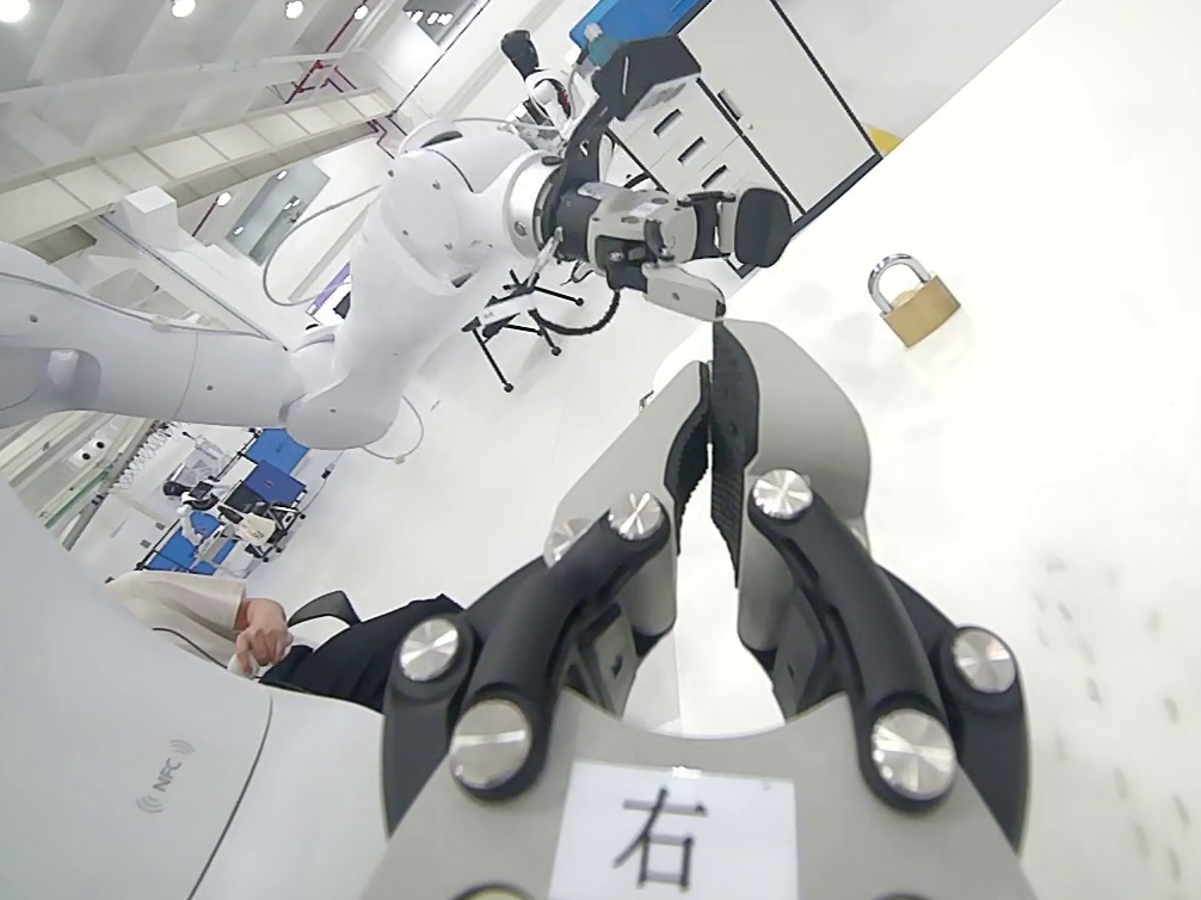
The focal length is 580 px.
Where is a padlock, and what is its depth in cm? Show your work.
Location: (925, 307)
Edge pixels: (883, 315), (933, 276)
Size in pixels = √((933 − 883)² + (315 − 276)²) = 63 px
Actual size ≈ 3.9 cm
Depth = focal length × actual size ÷ size in pixels = 580 × 3.9 ÷ 63 = 35.9 cm
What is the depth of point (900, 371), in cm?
36.9
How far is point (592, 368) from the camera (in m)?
3.137
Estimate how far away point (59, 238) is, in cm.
348.2
